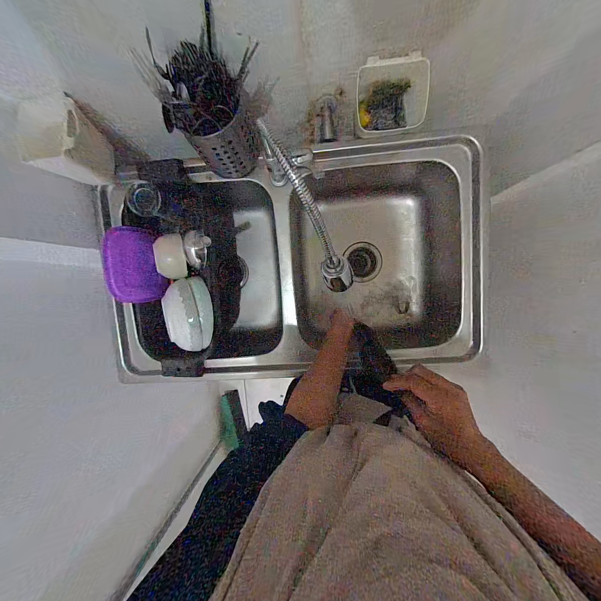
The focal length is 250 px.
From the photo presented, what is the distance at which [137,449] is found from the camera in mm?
495

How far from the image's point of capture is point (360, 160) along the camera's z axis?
1.954 feet

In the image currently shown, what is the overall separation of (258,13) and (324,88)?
0.149m

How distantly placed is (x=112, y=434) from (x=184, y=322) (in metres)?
0.228

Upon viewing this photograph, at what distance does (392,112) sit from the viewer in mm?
503

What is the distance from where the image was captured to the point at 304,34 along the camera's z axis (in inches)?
17.09

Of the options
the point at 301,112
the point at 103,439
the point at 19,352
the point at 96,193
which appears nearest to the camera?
the point at 19,352

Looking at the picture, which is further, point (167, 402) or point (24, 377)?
point (167, 402)

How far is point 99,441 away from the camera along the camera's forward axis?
0.428 meters

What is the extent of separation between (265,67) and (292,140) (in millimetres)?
121

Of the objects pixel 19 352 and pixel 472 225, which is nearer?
pixel 19 352

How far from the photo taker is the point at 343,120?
531 mm

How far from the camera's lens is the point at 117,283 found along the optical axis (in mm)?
534

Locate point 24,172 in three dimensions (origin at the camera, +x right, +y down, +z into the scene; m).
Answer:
(-0.464, -0.214, 0.428)

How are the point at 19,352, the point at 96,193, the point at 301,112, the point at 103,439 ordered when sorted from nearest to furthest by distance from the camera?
the point at 19,352
the point at 103,439
the point at 301,112
the point at 96,193

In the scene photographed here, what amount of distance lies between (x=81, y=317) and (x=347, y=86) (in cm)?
71.3

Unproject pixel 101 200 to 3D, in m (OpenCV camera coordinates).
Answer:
(-0.454, -0.227, 0.579)

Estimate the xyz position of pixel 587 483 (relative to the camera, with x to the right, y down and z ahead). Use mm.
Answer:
(445, 284, 395)

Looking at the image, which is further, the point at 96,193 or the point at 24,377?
the point at 96,193

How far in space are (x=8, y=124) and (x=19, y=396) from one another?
17.40 inches

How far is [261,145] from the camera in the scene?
1.669 ft

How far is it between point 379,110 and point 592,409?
0.638m

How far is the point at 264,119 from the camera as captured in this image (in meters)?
0.490
